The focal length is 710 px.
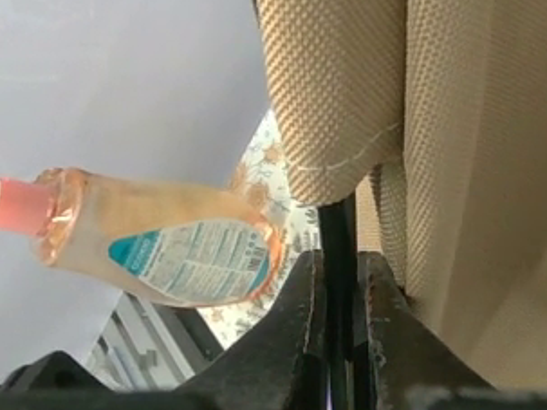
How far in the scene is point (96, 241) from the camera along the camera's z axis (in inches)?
17.40

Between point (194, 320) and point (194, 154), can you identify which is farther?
point (194, 154)

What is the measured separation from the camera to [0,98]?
53.8cm

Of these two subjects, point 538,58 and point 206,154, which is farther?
point 206,154

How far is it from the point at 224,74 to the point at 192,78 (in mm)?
29

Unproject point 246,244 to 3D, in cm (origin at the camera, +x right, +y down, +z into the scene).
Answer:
(-1.8, 2.7, 50.1)

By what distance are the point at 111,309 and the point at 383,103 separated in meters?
0.619

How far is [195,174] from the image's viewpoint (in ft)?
2.132

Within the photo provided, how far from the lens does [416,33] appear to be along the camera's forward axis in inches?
3.83

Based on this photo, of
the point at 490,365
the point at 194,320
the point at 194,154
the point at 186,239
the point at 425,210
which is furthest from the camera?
the point at 194,154

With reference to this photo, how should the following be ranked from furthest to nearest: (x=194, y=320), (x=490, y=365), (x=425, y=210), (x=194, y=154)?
(x=194, y=154), (x=194, y=320), (x=490, y=365), (x=425, y=210)

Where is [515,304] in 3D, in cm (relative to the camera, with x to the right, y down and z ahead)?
(5.8, 2.4, 16.5)

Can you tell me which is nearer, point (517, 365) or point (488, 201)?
point (488, 201)

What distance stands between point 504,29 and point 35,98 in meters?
0.489

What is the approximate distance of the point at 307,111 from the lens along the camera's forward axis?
0.100 meters

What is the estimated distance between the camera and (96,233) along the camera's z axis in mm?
440

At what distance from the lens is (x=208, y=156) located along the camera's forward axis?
2.121 feet

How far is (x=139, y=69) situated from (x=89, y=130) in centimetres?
6.4

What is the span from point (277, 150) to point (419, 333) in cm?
46.7

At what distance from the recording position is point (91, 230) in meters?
0.438

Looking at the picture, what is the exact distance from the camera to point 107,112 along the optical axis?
0.581 m

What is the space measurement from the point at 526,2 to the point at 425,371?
0.065m

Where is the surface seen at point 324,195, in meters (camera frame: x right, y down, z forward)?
(0.008, -0.001, 0.110)
